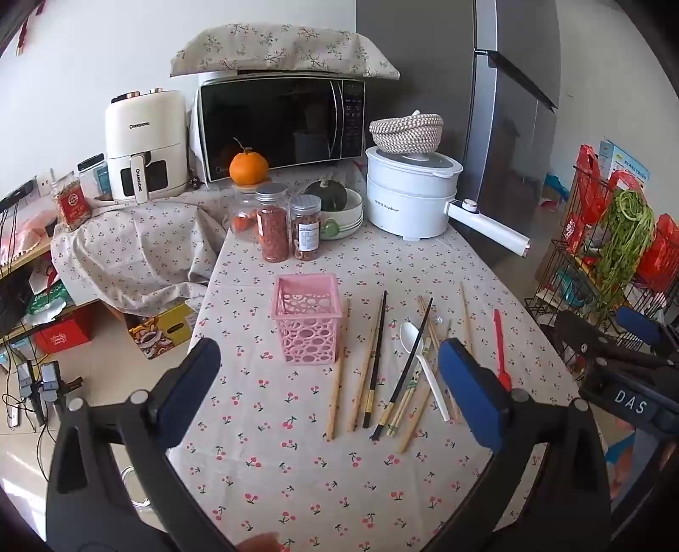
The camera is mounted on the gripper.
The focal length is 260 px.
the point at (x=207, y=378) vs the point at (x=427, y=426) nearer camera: The point at (x=207, y=378)
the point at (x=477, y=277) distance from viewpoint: 486 mm
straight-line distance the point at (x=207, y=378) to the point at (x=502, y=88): 803 mm
